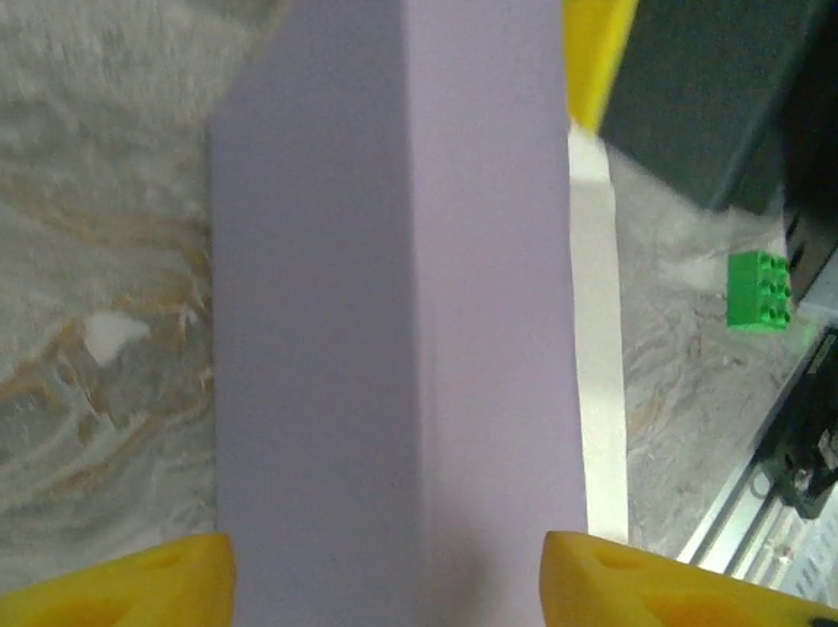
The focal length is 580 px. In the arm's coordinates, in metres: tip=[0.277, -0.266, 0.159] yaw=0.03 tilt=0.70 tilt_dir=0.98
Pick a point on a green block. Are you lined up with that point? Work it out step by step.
Green block: pixel (758, 276)
Spot straight below the gripper: (294, 515)
Error right in the picture ≈ 0.321 m
Error up in the picture ≈ 0.109 m
Picture right, in the arm's axes = (cos(yaw), sin(yaw)) = (cos(0.03), sin(0.03)) = (1.000, 0.030)
Picture up, in the arm's axes = (-sin(yaw), cos(yaw)) = (-0.030, 1.000)
Move = error right · picture right + error up · picture up = 0.321 · (1.000, 0.030) + 0.109 · (-0.030, 1.000) = (0.318, 0.119) m
Target = tip + move = (0.277, -0.266) + (0.318, 0.119) = (0.595, -0.147) m
Length of the move = √(0.318² + 0.119²) = 0.340 m
Lined up (within 0.02 m)? 0.340 ≥ 0.02, so no
